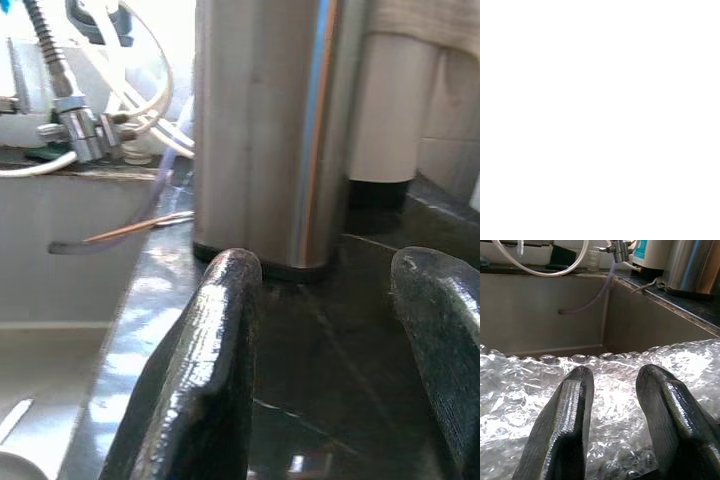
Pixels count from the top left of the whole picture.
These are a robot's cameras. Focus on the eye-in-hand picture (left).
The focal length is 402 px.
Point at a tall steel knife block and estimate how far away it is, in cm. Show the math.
Pixel: (265, 129)
Edge pixels: (194, 134), (346, 137)
Span in the image = √((346 − 194)² + (137 − 134)²) = 152 px
Real span ≈ 10.4 cm
Distance from the camera = focal length × real span ÷ span in the image = 402 × 10.4 ÷ 152 = 27.5 cm
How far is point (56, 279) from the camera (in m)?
0.522
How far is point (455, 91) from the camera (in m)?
0.403
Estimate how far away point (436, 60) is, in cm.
39.1
